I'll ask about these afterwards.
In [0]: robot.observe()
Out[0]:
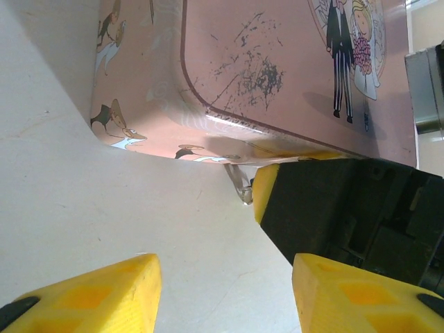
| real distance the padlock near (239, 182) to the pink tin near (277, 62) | 11.5cm |
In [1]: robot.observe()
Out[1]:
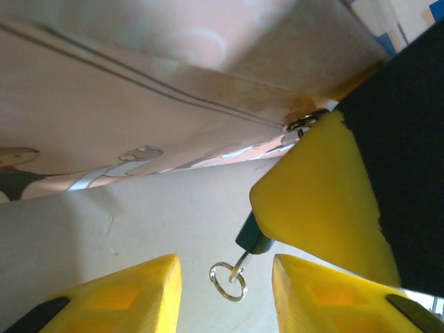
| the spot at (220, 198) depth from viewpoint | 14.1cm |
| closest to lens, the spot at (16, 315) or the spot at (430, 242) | the spot at (430, 242) |
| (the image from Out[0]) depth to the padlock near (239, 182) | 20.9cm |
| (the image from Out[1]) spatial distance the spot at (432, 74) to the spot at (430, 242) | 2.7cm |
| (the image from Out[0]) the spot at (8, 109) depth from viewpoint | 11.8cm |
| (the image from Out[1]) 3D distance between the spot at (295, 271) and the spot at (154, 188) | 6.5cm |
